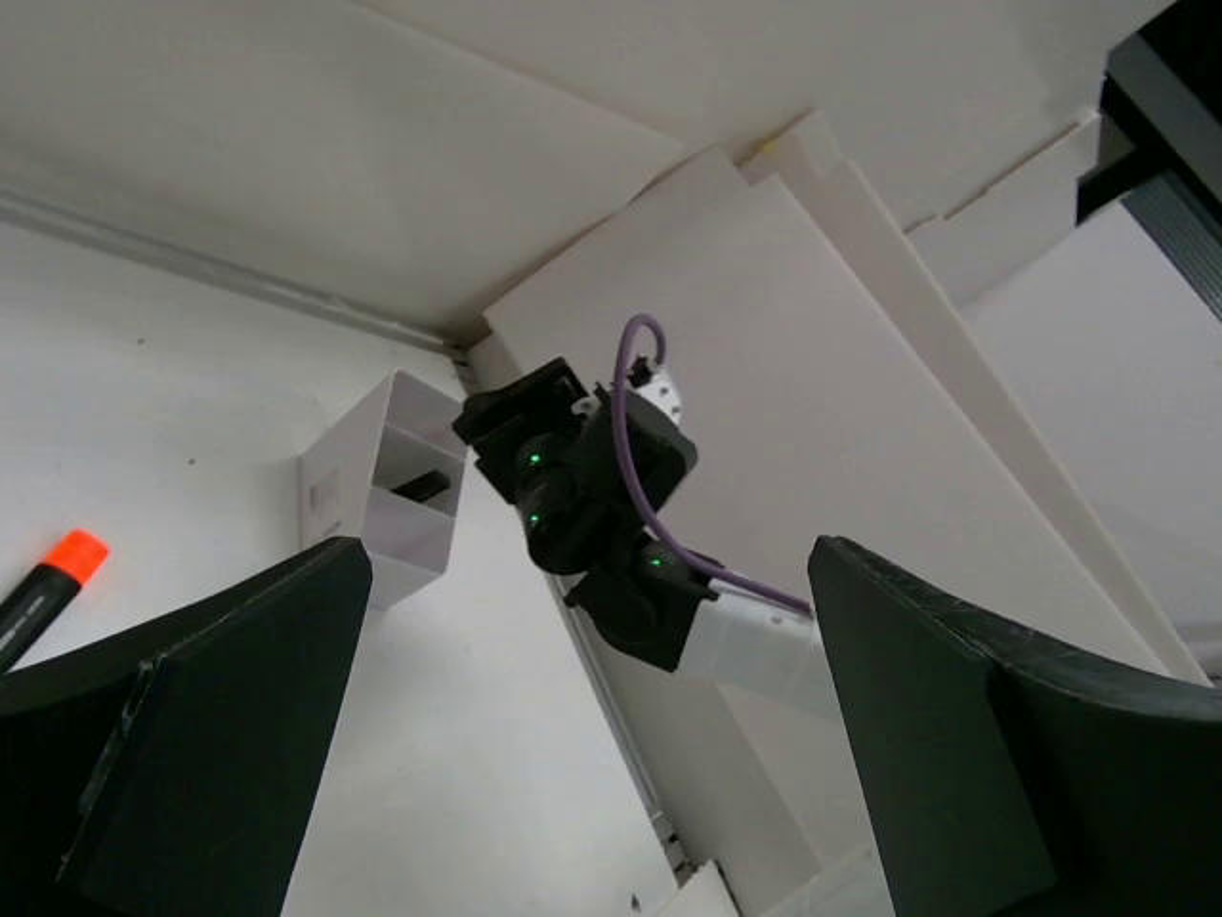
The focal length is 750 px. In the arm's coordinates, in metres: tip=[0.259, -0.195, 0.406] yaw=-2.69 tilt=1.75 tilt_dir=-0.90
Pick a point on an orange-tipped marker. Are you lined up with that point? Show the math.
Orange-tipped marker: at (46, 583)
Going straight down, the gripper lands: left of the picture
Offset right in the picture ≈ -0.053 m, ignoring height (the point only appears right of the landing spot because of the viewpoint)
Offset up in the picture ≈ 0.204 m
Picture right, in the arm's axes = (cos(yaw), sin(yaw)) = (cos(-2.69), sin(-2.69)) = (-0.900, -0.436)
Picture up, in the arm's axes = (-sin(yaw), cos(yaw)) = (0.436, -0.900)
Move = offset right × picture right + offset up × picture up = -0.053 × (-0.900, -0.436) + 0.204 × (0.436, -0.900) = (0.137, -0.160) m
New position = tip + move = (0.259, -0.195) + (0.137, -0.160) = (0.396, -0.355) m
Distance to move = √(0.137² + (-0.160)²) = 0.211 m
Lined up (within 0.02 m)? 0.211 ≥ 0.02, so no
